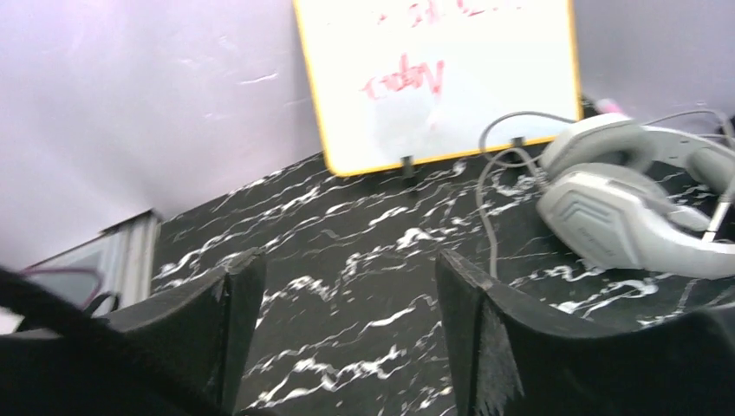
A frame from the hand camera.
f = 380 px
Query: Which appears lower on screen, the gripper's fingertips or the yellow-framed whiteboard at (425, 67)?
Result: The gripper's fingertips.
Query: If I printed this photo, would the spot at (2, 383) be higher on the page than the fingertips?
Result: No.
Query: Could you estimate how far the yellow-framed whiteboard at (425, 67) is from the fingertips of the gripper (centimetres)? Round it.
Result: 43 centimetres.
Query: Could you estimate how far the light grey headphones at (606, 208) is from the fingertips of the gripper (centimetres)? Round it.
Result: 29 centimetres.
